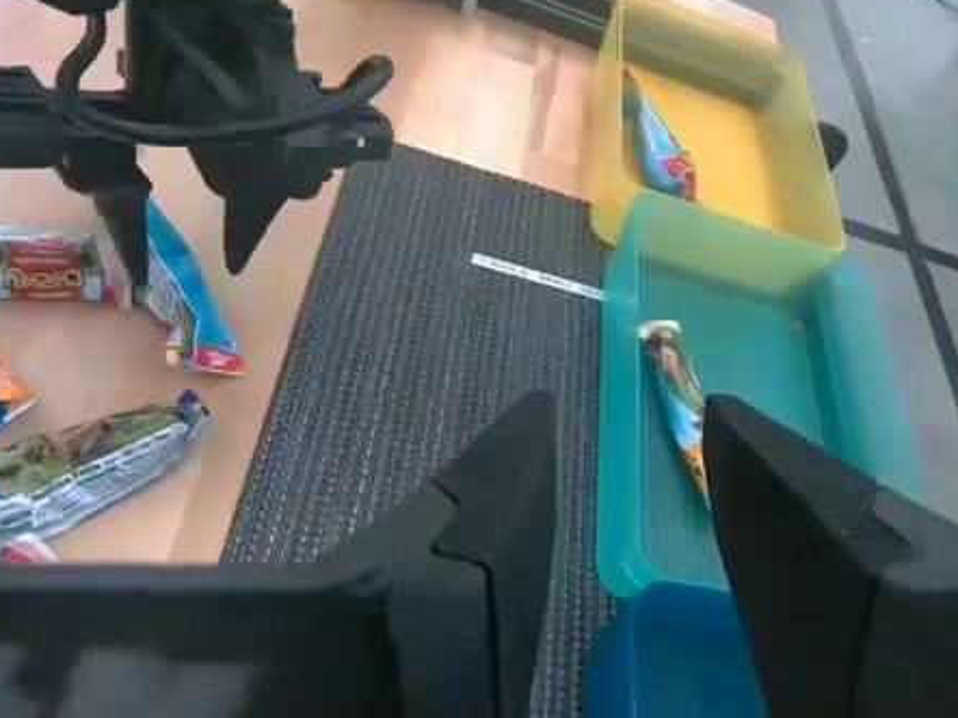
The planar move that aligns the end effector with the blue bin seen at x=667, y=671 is 4.3 cm to the right and 24.0 cm down.
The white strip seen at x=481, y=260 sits 37.4 cm from the gripper's fingertips.
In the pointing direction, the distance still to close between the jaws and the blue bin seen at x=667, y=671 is 18.1 cm.
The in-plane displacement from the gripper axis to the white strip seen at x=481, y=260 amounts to 6.7 cm to the left and 6.8 cm down.
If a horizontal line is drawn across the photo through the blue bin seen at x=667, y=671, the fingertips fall above it.
